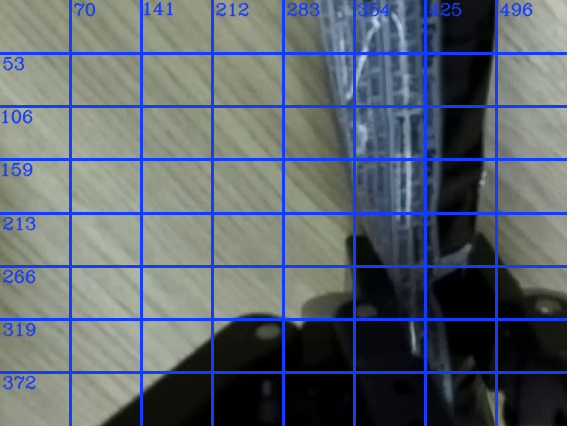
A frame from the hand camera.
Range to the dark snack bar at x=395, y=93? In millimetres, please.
136
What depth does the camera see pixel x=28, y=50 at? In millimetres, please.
165
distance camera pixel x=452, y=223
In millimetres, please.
145
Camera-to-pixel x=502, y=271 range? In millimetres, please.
143
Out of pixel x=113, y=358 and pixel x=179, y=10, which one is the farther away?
pixel x=113, y=358
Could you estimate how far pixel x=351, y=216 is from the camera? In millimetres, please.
173
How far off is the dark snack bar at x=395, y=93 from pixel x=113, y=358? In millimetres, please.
108
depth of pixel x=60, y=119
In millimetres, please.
170
